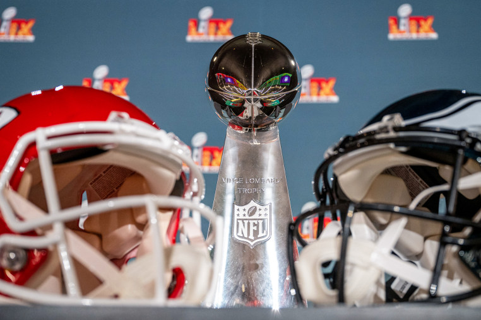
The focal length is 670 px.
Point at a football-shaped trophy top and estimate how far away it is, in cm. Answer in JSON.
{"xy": [254, 82], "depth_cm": 131.7}
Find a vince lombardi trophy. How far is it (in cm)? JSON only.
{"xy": [253, 169], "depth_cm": 135.8}
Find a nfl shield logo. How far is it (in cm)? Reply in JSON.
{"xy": [252, 223], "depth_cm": 131.2}
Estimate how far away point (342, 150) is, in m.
1.085
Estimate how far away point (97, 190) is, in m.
1.256
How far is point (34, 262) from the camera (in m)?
1.046
